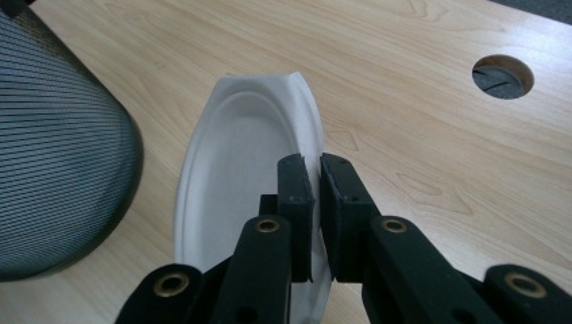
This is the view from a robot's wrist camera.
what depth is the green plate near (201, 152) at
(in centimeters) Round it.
Green plate not visible
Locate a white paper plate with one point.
(236, 162)
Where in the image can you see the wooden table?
(417, 101)
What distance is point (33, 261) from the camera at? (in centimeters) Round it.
22
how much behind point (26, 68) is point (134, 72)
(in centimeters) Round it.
16
